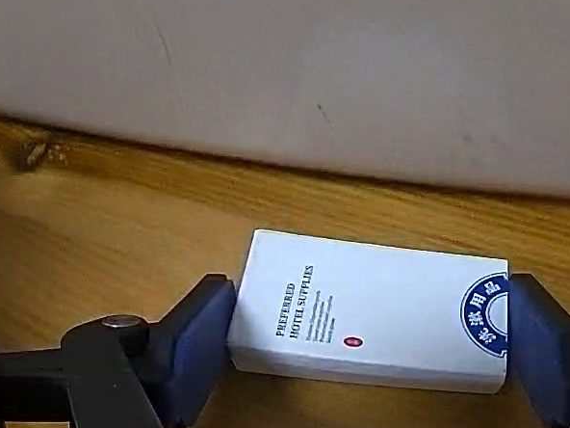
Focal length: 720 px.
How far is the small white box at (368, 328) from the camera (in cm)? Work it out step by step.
Real size ≈ 2.7 cm
Endpoints: (363, 382), (378, 245)
Size in pixels = √((378 − 363)² + (382 − 245)²) = 138 px
Distance from the camera = focal length × real size / size in pixels = 720 × 2.7 / 138 = 14.1 cm
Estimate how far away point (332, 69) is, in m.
0.157
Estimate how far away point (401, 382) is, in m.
0.137
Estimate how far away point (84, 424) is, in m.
0.069
